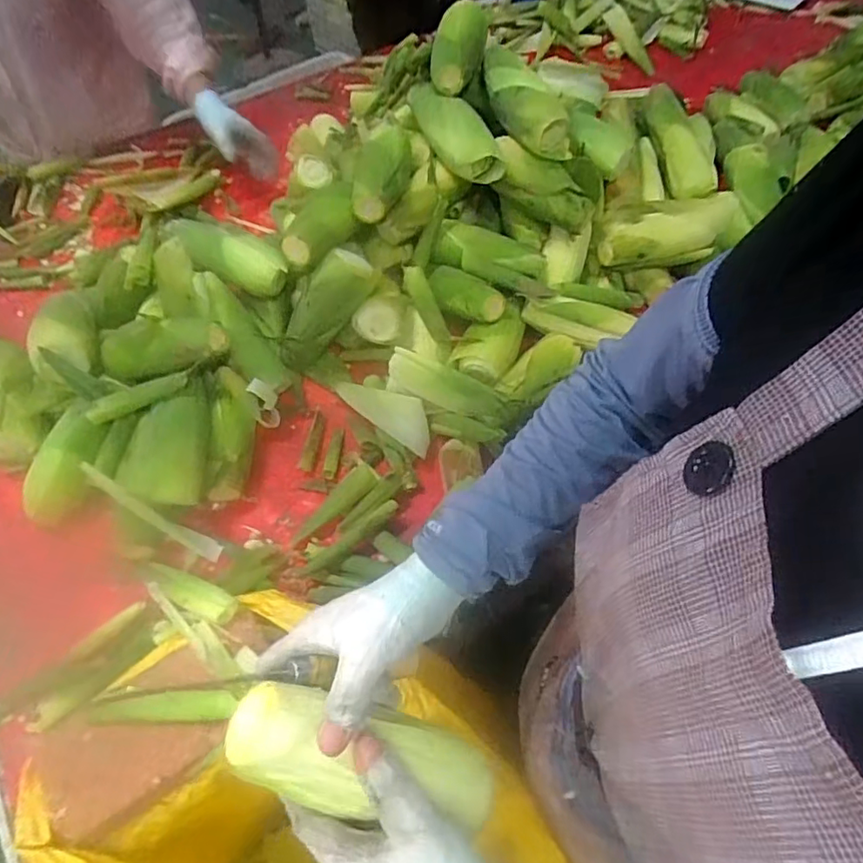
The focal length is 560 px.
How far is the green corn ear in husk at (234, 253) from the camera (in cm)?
78.7
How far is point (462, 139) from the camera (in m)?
0.80
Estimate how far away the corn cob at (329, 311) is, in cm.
80.2
